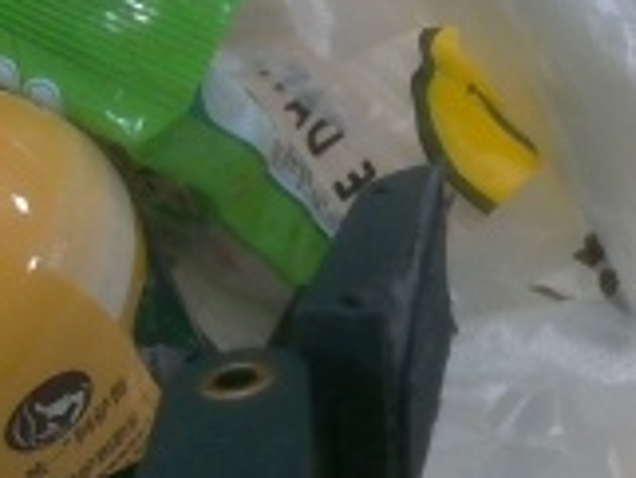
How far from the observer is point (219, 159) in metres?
0.148

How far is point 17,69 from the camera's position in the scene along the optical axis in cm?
13.8

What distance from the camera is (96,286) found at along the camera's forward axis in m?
0.122

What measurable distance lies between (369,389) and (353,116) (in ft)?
0.726

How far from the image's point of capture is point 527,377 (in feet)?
0.678

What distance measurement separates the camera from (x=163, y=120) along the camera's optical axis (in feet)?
0.410

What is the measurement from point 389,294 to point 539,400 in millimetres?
140

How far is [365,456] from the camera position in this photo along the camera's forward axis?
0.076 m

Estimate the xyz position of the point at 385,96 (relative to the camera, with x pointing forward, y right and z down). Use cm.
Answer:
(28.8, 2.3, -4.8)

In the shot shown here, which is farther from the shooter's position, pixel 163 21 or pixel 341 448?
pixel 163 21

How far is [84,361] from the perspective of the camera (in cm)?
12.2

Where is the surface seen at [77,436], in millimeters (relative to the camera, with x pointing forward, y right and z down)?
(126, -30, 26)

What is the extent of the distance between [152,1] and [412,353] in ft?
0.234

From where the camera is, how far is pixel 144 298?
5.25 inches

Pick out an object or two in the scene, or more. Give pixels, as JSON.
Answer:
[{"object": "plastic bag", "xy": [618, 96]}]
